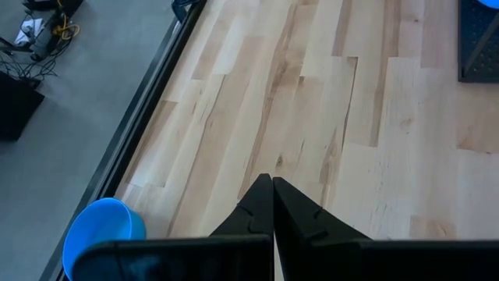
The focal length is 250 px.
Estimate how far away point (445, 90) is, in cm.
34.2
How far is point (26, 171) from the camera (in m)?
1.930
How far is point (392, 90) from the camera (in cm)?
36.6
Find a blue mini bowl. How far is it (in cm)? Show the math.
Pixel: (106, 222)
Endpoints: (62, 252), (133, 212)
Size in the image = √((133 − 62)² + (252 − 212)²) = 81 px
Real size ≈ 12.2 cm
Depth = focal length × real size / size in the image = 250 × 12.2 / 81 = 37.7 cm
